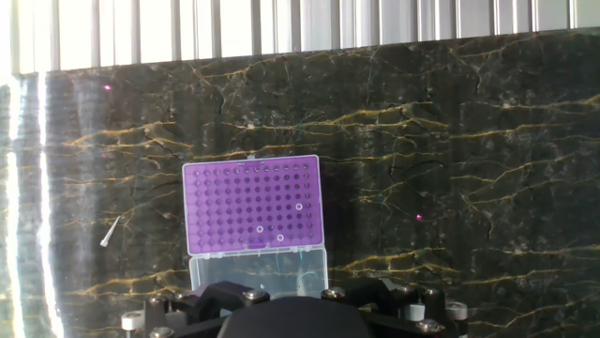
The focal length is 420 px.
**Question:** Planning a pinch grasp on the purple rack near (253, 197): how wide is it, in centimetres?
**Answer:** 8.0 cm.

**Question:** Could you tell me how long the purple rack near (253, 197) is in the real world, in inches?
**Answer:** 4.8 in.

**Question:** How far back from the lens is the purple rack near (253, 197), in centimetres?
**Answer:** 38.0 cm.

